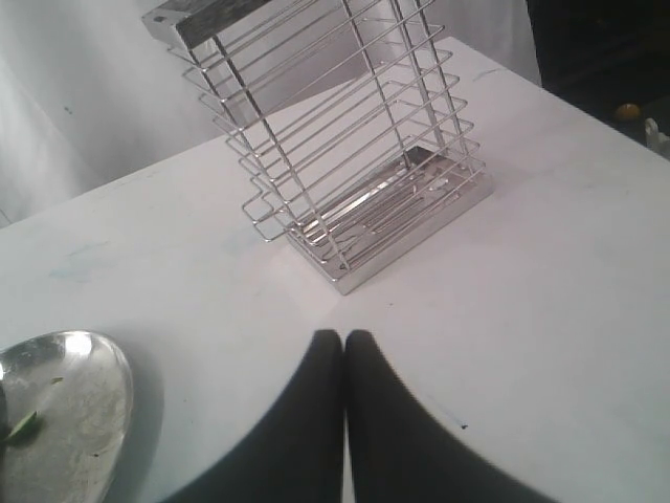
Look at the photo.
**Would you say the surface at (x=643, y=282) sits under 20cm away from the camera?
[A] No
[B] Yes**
[A] No

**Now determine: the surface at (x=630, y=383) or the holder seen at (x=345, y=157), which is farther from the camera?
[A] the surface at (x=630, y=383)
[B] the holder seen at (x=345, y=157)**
[B] the holder seen at (x=345, y=157)

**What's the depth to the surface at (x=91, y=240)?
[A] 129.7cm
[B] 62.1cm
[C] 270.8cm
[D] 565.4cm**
[B] 62.1cm

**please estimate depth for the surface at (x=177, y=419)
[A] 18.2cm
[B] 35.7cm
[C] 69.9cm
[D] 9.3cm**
[B] 35.7cm

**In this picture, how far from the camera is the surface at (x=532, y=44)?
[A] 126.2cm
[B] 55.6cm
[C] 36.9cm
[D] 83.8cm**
[D] 83.8cm

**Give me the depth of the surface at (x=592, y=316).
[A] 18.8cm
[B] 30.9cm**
[B] 30.9cm

